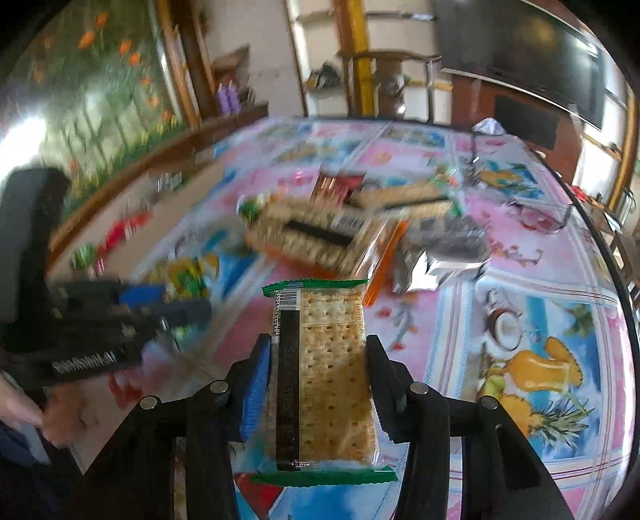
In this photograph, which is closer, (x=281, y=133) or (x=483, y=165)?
(x=483, y=165)

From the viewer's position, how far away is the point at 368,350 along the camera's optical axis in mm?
102

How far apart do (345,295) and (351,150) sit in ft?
1.083

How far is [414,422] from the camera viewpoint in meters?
0.064

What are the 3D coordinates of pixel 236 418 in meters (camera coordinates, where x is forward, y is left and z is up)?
(0.065, 0.025, -0.044)

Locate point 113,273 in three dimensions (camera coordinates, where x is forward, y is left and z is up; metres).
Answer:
(0.194, 0.214, 0.003)

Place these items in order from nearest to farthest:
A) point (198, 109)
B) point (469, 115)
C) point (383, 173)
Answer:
point (383, 173) → point (469, 115) → point (198, 109)

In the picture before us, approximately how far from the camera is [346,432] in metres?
0.081

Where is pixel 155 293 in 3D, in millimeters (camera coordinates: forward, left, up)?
(163, 127, -13)

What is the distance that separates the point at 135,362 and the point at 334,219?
16.0 centimetres

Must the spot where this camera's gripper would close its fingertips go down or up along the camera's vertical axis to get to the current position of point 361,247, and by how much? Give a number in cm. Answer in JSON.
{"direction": "up", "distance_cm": 5.6}

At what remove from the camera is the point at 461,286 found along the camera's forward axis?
16.0 centimetres

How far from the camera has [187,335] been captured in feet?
0.541

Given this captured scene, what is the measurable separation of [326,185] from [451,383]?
19.0cm

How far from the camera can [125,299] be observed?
5.69 inches

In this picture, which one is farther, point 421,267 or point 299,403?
point 421,267

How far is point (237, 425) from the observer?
0.062 meters

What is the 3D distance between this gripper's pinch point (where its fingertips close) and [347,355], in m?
0.027

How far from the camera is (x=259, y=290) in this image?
0.186 metres

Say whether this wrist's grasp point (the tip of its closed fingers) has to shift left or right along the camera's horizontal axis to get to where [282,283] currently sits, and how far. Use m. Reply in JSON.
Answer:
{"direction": "left", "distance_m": 0.020}

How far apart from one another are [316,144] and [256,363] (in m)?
0.438

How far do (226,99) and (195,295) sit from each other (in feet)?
5.304

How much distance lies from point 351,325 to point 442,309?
7.8 cm

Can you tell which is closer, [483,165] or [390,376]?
[390,376]

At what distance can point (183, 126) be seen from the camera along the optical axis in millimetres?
1109

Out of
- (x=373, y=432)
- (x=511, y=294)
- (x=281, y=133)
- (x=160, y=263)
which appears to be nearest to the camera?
(x=373, y=432)

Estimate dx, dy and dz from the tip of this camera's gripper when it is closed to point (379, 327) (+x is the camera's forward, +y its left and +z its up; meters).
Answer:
(0.022, -0.040, 0.004)
